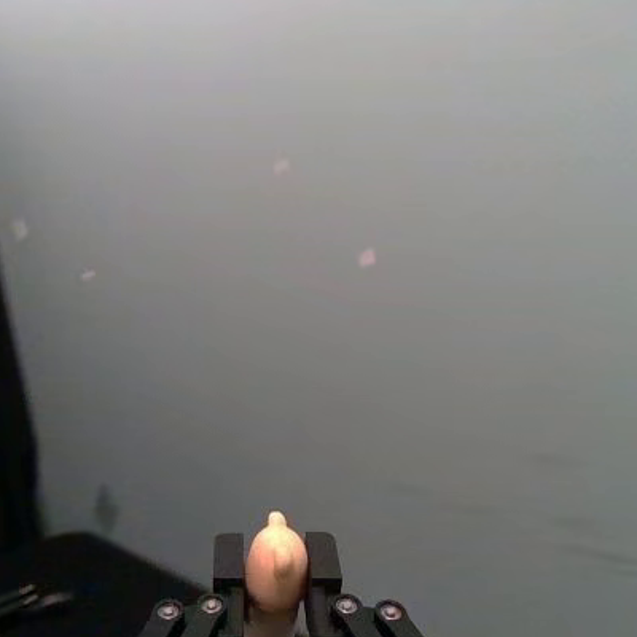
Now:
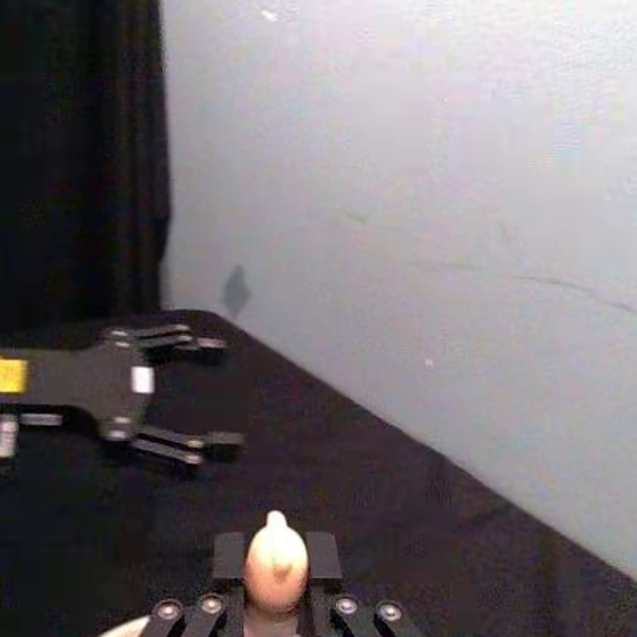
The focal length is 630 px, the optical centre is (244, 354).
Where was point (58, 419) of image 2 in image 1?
out of view
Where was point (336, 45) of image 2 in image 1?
[143, 297]
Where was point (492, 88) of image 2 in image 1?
[261, 326]
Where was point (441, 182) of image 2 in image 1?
[245, 400]
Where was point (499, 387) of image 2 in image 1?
hidden
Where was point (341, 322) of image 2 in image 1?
[198, 527]
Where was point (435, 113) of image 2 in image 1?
[227, 347]
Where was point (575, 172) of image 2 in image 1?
[332, 386]
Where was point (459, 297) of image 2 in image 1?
[281, 492]
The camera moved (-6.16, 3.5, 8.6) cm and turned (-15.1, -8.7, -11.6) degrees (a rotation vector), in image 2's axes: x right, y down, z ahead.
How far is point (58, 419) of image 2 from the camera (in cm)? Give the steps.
Match in image 1: out of view, so can't triangulate
Estimated depth: about 34.9 cm
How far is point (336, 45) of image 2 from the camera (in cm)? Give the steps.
Match in image 1: (143, 297)
Lens distortion: small
With the camera's turn undone = (143, 297) rotated by (15.1, 8.7, 11.6) degrees = (268, 113)
Parallax in x = 268 - 336 = -68 px
Pixels from centre = 268 - 244 = 24 px
Depth = (focal length * move right - pixels from centre * move ahead) / parallax = (630 * (-6.16) - 24 * 8.6) / (-68) = (-3880.8 - 206.4) / (-68) = -4087.2 / (-68) = 60.1 cm
